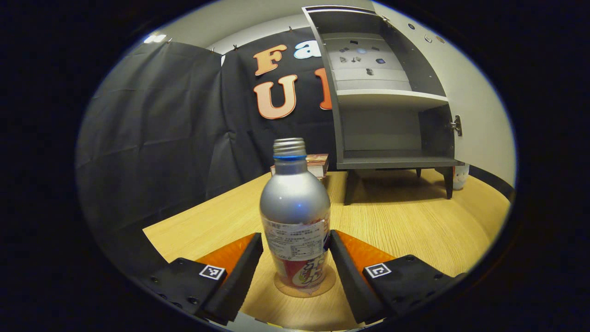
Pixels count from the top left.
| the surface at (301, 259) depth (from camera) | 11 cm |
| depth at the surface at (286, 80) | 74 cm |
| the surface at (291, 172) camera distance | 11 cm |
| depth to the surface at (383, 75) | 45 cm |
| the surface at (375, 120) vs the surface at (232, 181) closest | The surface at (375, 120) |
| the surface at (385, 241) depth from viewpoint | 21 cm |
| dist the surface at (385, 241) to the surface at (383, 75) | 72 cm |
